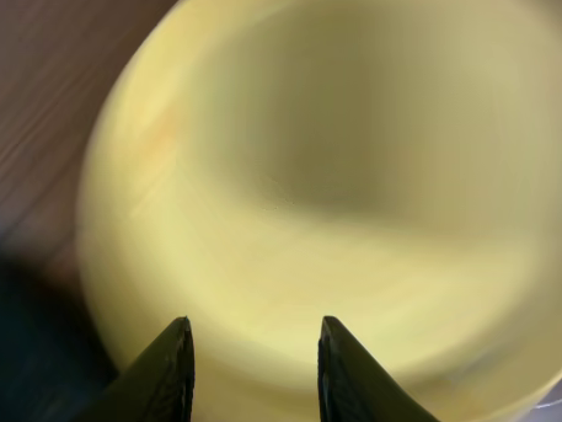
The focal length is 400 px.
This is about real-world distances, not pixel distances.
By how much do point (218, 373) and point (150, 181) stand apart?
9.6 centimetres

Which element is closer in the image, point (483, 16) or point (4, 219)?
point (483, 16)

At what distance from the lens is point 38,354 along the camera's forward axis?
0.709 ft

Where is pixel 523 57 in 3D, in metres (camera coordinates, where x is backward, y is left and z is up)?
(-0.146, -0.085, 0.055)

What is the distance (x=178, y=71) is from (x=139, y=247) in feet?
0.286

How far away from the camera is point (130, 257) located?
0.194m

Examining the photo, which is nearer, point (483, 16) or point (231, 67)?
point (483, 16)

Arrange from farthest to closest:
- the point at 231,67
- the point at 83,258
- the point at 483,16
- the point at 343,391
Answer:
1. the point at 83,258
2. the point at 231,67
3. the point at 483,16
4. the point at 343,391

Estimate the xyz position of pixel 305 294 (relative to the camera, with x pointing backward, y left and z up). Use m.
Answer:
(-0.171, -0.010, -0.035)

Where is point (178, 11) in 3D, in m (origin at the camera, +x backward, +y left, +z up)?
(-0.184, 0.049, 0.095)

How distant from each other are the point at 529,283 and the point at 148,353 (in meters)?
0.135

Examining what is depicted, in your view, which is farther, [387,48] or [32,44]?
[32,44]

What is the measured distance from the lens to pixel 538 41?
14.5cm

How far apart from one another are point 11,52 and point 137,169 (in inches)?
4.55

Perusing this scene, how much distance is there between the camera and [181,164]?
0.186 meters

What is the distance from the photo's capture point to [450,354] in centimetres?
15.6

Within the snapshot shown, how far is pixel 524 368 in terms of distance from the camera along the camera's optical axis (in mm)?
149

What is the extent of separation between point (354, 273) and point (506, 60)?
0.314 feet

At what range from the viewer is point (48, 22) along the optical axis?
0.690 ft

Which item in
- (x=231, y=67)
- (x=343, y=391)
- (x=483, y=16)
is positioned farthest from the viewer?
(x=231, y=67)

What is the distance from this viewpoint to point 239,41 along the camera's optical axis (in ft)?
0.578

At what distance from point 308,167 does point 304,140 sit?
0.038ft

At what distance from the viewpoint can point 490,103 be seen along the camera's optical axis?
150mm
